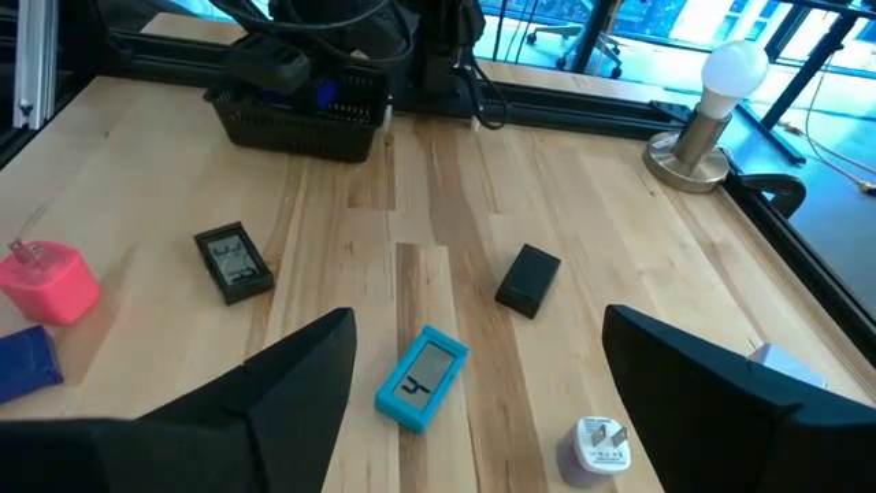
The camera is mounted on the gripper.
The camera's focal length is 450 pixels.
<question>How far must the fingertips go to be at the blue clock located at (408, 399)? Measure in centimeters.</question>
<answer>18.2 centimeters</answer>
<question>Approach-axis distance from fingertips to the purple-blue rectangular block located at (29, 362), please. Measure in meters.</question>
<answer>0.108 meters</answer>
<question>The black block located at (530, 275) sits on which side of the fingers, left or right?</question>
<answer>Right</answer>
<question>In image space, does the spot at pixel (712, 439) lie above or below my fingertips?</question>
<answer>Below</answer>
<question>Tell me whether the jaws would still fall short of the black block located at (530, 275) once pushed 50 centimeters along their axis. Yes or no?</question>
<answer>No</answer>
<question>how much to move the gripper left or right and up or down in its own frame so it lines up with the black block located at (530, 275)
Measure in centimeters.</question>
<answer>5.6 centimeters right and 9.3 centimeters down</answer>
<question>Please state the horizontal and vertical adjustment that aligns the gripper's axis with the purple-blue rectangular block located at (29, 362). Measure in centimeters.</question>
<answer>24.1 centimeters left and 8.9 centimeters down</answer>
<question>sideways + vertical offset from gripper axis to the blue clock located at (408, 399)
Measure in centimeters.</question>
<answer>3.5 centimeters left and 12.7 centimeters down</answer>
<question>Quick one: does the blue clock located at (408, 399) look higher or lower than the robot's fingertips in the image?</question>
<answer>Lower</answer>
